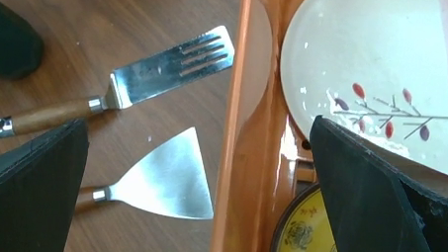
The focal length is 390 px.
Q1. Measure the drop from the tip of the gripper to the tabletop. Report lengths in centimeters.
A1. I'd estimate 24 centimetres.

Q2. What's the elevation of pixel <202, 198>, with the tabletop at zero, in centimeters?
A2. It's 0 centimetres up.

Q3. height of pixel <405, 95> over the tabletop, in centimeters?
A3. It's 4 centimetres up.

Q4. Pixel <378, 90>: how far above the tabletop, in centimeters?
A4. Its height is 4 centimetres.

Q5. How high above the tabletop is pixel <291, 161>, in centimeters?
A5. Its height is 2 centimetres.

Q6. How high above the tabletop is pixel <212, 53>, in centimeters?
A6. Its height is 0 centimetres.

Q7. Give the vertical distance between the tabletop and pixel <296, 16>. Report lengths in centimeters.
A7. Its height is 4 centimetres.

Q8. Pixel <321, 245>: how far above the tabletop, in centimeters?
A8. It's 4 centimetres up.

